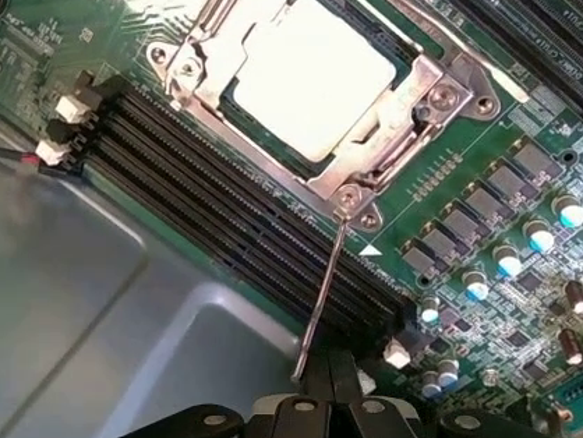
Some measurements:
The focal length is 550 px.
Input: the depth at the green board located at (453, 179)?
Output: It's 7.4 inches away.
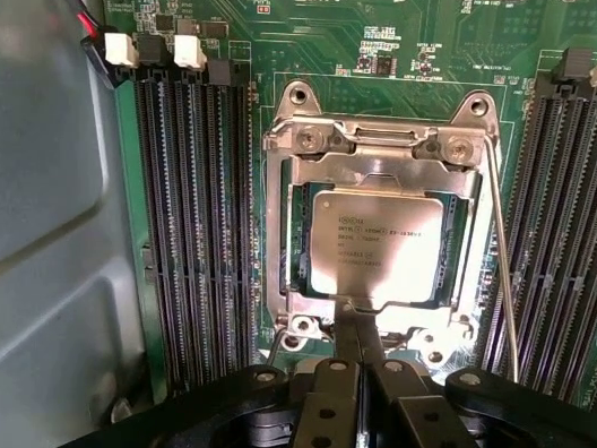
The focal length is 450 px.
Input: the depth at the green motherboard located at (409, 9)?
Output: It's 5.0 inches away.
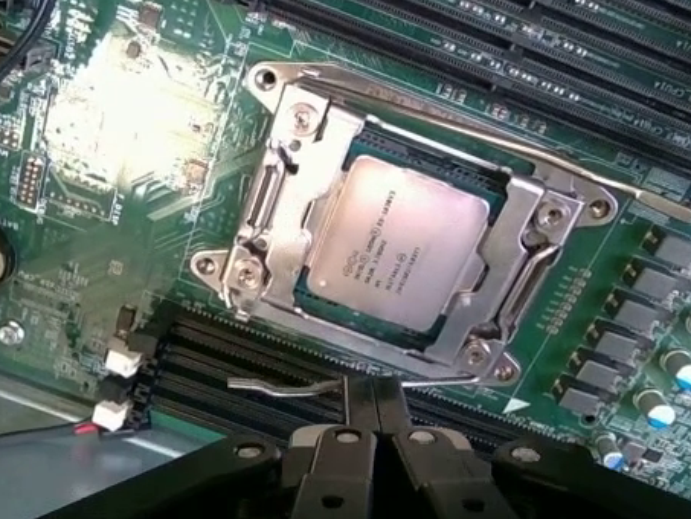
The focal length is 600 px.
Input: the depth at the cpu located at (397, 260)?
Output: It's 6.3 inches away.
